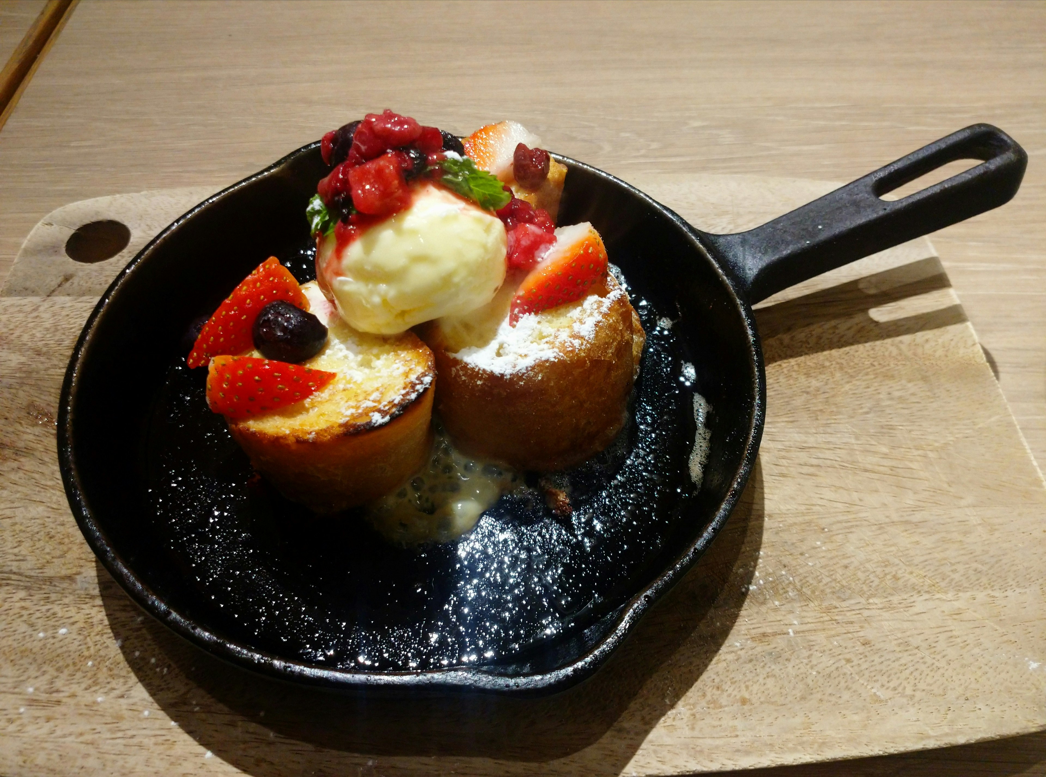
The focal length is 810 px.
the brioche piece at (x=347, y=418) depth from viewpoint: 18 cm.
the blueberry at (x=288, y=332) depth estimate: 18 cm.
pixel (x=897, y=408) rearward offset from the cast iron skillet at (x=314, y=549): 3 cm.
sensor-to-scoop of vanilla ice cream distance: 18 cm.
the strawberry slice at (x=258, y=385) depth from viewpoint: 18 cm.
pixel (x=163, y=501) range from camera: 21 cm.
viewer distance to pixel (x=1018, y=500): 22 cm.
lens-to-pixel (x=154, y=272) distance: 22 cm.
